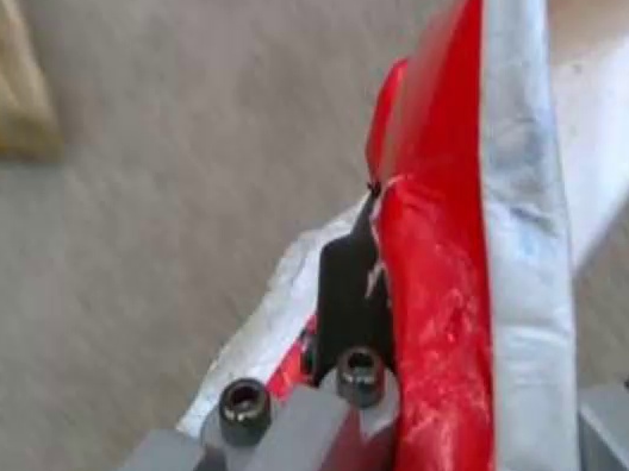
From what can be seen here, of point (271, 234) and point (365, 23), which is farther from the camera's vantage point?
point (365, 23)

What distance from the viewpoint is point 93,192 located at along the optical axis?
0.263 m

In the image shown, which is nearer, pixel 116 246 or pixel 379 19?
pixel 116 246

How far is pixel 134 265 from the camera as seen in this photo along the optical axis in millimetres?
246

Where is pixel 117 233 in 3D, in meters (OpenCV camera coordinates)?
(-0.084, -0.001, 0.253)

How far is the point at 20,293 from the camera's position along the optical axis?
24.3 cm

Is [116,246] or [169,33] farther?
[169,33]

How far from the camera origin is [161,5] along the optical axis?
317 millimetres

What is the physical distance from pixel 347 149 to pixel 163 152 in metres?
0.085

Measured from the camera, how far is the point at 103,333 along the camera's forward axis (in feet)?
0.765

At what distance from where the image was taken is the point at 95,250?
0.821 feet

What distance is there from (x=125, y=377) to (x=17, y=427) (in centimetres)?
4.0

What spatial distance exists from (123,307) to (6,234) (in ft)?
0.203

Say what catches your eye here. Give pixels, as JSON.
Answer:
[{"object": "packet", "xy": [493, 194]}]

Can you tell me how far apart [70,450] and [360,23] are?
8.04 inches

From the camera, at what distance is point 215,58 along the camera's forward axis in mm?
298

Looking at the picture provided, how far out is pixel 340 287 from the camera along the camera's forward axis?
0.115 meters

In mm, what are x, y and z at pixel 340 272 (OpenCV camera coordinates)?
(5, 6, 117)
